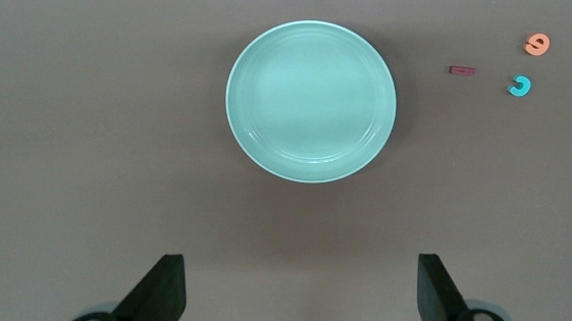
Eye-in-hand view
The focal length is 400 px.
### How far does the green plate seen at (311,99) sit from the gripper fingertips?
12.7 in

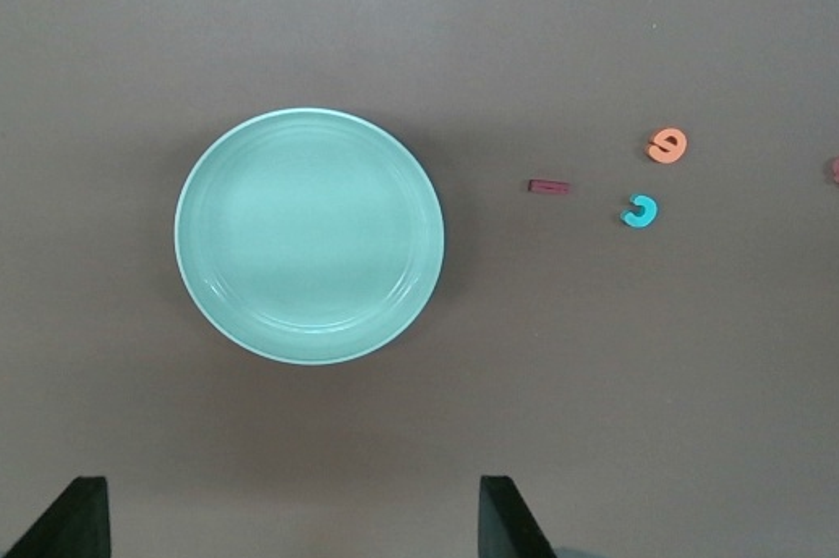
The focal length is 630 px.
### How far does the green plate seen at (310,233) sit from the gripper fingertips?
12.7 in

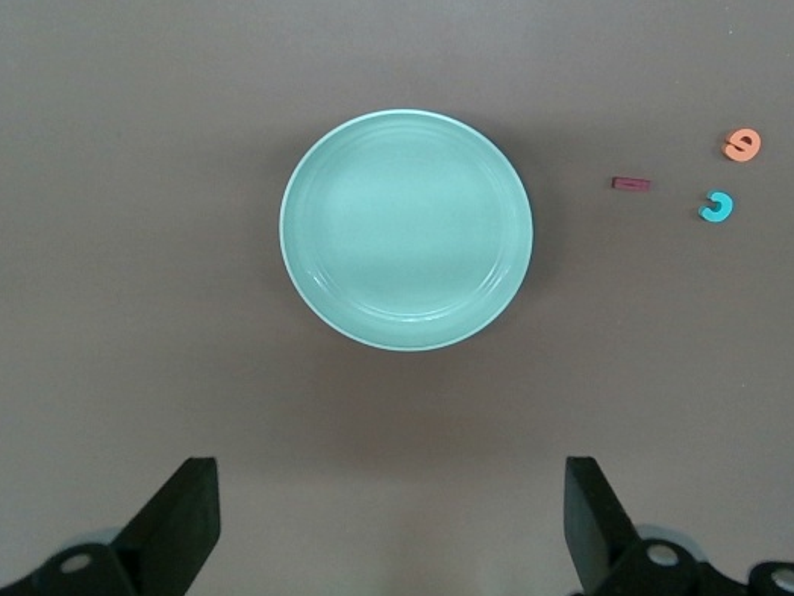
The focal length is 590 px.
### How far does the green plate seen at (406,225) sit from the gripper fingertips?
12.7 in

